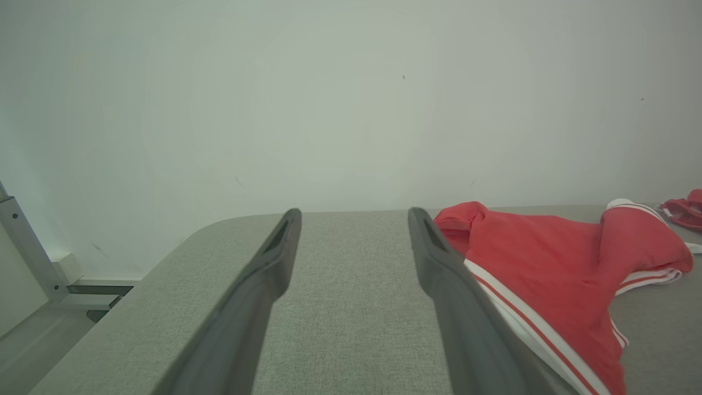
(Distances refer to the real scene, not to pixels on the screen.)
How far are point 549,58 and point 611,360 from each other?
628 millimetres

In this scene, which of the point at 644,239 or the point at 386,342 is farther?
the point at 644,239

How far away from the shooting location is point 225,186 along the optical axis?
0.681m

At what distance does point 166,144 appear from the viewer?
64.2cm

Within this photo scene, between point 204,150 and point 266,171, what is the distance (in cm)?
15.7

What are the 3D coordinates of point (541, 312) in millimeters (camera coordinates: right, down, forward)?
(168, 92, 228)

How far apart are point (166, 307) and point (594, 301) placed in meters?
0.452

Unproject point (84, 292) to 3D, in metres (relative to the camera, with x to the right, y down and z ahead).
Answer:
(-0.785, 0.246, 0.738)

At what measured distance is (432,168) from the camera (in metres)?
0.656

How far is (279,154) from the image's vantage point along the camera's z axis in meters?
0.650

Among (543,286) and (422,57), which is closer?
(543,286)

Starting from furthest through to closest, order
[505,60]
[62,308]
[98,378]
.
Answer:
[62,308] > [505,60] > [98,378]

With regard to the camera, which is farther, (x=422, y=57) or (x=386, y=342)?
(x=422, y=57)

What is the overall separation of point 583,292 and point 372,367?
0.209m

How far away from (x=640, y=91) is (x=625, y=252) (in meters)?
0.594

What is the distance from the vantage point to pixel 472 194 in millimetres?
678

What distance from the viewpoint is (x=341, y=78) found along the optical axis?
586mm

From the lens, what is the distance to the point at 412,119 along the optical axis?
0.614 metres

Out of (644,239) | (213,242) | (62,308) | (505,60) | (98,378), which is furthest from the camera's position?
(62,308)

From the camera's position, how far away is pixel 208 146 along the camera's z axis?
0.643 meters

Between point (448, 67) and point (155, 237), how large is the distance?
2.880 ft

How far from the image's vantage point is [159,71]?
584mm

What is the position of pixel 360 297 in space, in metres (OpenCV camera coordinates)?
(0.010, 0.099, 0.296)
